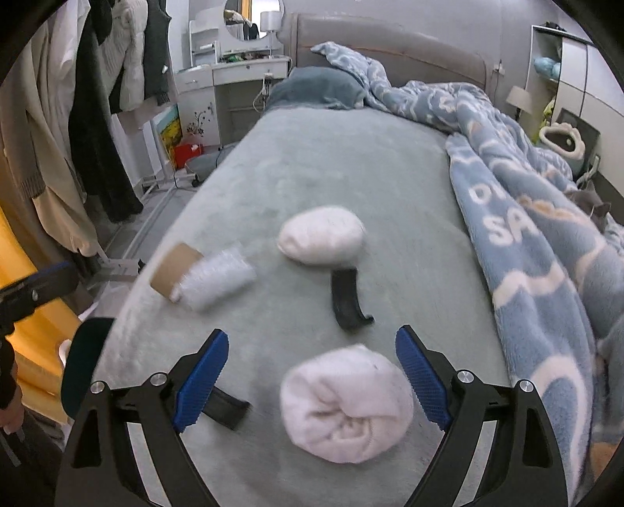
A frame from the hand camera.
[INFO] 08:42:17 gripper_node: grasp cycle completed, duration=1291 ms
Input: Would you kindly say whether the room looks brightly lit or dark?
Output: The room looks brightly lit.
Input: From this vantage point, how far off is the spot @ <175, 273>?
Output: It's 15.7cm away.
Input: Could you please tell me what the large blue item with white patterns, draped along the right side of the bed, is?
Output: It is a blanket.
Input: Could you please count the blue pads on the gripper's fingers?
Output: There are two blue pads on the gripper's fingers.
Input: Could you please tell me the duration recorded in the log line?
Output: 1291 ms
